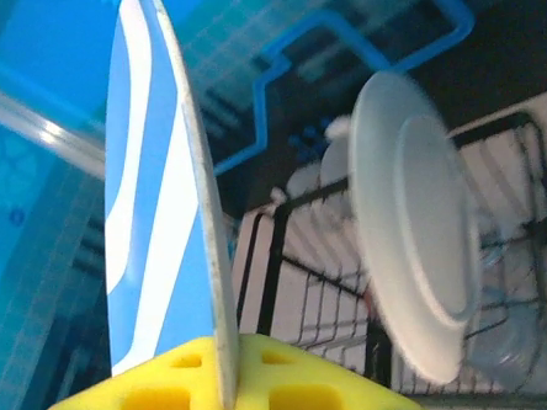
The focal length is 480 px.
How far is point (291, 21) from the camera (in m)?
0.626
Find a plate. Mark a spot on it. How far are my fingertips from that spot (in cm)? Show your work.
Where the fingertips would meet: at (232, 361), depth ≈ 9.3 cm
Plate: at (410, 195), depth ≈ 27.0 cm
Ahead = object depth - fingertip depth = 27.0 - 9.3 = 17.7 cm
Right of the fingertips ≈ 10.3 cm
Down from the fingertips ≈ -2.7 cm
Straight-line distance = √(ahead² + right² + down²) = √(17.7² + 10.3² + (-2.7)²) = 20.7 cm
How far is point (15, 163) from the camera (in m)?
0.876
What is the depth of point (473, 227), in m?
0.359
